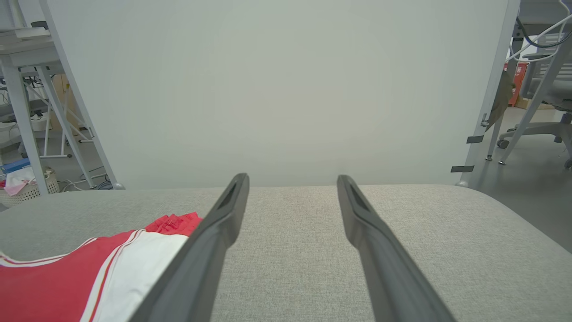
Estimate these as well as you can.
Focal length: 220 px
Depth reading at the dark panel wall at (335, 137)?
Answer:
I can't answer that: there isn't a dark panel wall in the photo.
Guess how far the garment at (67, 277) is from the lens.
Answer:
About 24.3 cm.
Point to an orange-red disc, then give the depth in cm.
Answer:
No orange-red disc in view, so I can't say.
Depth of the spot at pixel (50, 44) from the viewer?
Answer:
About 73.1 cm.
